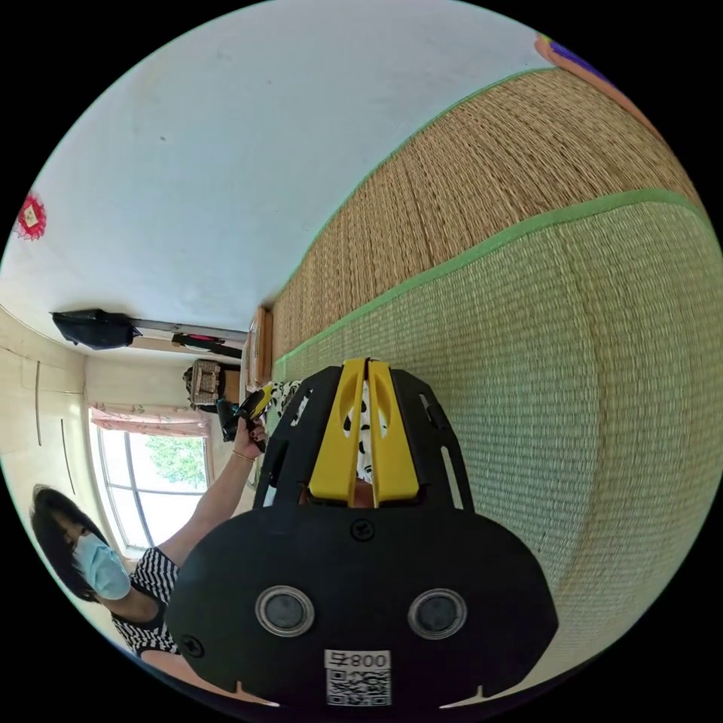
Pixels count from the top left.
Q: Need the farther of pixel <536, 365> and pixel <343, 495> from the camera.
A: pixel <536, 365>
Q: How far is pixel <186, 276> from me, looking through this camera in centimeters?
A: 50.4 centimetres
Q: Which lies at a shorter distance from the camera: pixel <177, 322> or pixel <515, 526>?
A: pixel <515, 526>
Q: Distance of pixel <190, 489> from the lens in centimeters?
A: 202.1 centimetres
